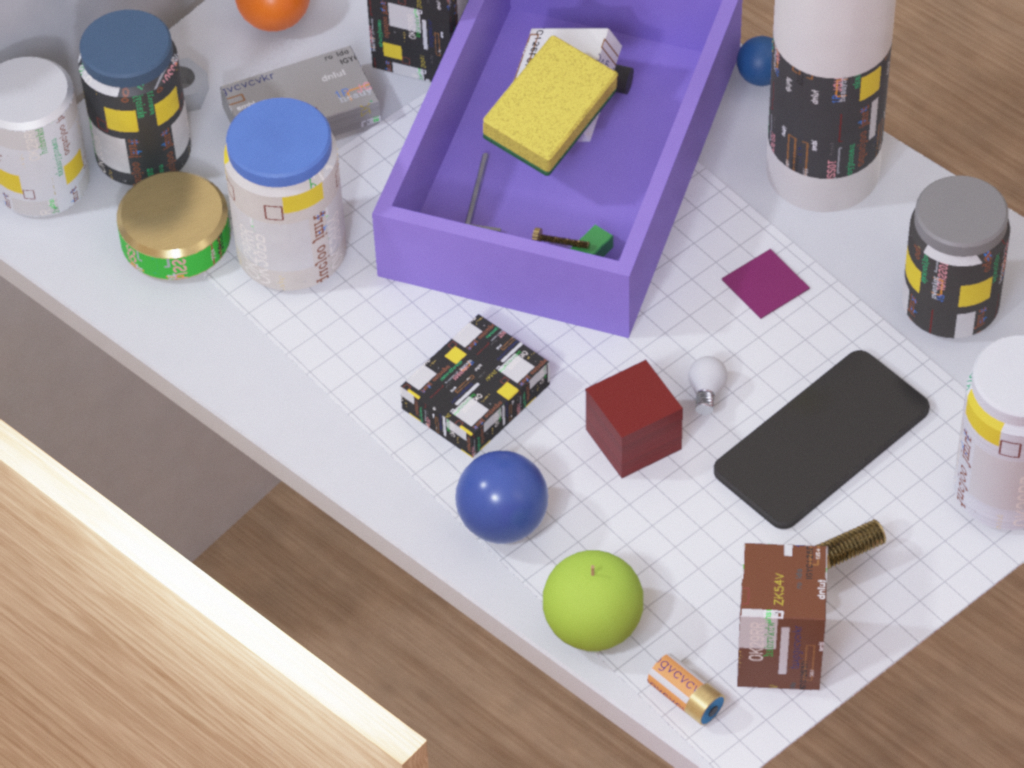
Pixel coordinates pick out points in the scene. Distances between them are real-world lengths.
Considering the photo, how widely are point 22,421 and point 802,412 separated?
767 millimetres

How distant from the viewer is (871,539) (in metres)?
2.481

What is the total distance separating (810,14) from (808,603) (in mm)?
441

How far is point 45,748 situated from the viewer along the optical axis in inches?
92.83

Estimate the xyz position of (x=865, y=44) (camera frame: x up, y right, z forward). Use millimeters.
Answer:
(247, 257, 2545)

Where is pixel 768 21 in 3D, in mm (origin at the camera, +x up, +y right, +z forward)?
(392, 277, 3785)

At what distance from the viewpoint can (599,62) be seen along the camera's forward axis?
2675 mm

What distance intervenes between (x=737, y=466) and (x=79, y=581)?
617mm

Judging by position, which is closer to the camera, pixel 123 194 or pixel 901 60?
pixel 123 194

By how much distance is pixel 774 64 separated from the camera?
102.59 inches

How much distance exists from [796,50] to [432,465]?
40.3 centimetres

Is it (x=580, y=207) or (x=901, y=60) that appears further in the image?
(x=901, y=60)

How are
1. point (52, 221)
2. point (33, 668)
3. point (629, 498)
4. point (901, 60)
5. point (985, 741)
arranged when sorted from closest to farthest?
1. point (33, 668)
2. point (629, 498)
3. point (52, 221)
4. point (985, 741)
5. point (901, 60)

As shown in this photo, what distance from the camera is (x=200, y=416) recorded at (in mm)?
2615

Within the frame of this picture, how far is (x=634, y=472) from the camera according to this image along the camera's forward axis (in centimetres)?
254.9

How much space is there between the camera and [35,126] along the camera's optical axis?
2.622 meters

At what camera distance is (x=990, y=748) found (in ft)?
10.633

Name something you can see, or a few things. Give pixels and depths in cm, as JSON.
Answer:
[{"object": "tile", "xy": [765, 283], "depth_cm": 264.7}, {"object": "box", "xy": [782, 616], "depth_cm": 236.3}]
